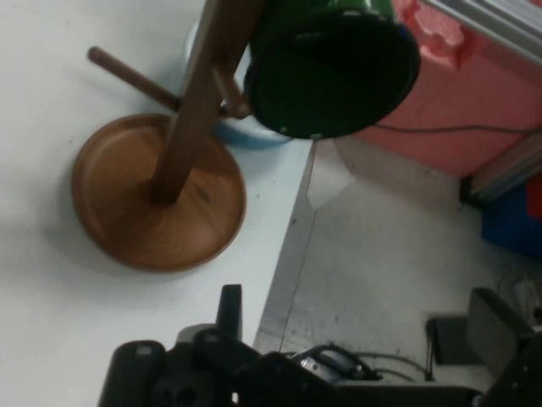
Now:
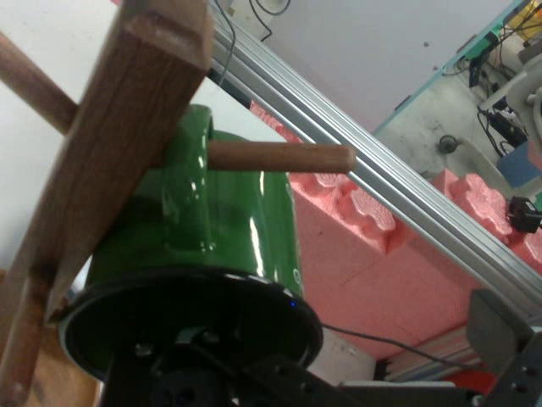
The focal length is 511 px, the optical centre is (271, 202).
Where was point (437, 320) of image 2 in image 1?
[516, 126]
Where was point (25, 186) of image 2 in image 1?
[142, 50]
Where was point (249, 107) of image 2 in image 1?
out of view
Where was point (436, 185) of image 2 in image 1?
out of view
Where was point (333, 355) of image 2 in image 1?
[417, 180]
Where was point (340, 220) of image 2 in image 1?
hidden
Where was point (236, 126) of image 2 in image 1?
out of view
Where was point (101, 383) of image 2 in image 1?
[245, 186]
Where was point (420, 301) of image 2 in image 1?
[497, 110]
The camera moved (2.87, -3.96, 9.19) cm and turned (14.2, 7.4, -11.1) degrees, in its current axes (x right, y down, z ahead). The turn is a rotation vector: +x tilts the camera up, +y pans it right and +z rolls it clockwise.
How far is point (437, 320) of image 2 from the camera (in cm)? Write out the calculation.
In image 1: (516, 126)
Lens distortion: small
Without the rotation = (516, 126) rotated by (-14.2, -7.4, 11.1) degrees = (438, 294)
Disparity in y = 294 - 320 = -26 px
Pixels from centre = 294 - 202 = 92 px
Depth = (focal length * move down - pixels from centre * move ahead) / disparity = (511 * (-3.96) - 92 * 9.19) / (-26) = (-2023.56 - 845.48) / (-26) = -2869.04 / (-26) = 110.3 cm
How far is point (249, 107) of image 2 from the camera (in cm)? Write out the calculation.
In image 1: out of view, so can't triangulate
Estimated depth ≈ 85.0 cm
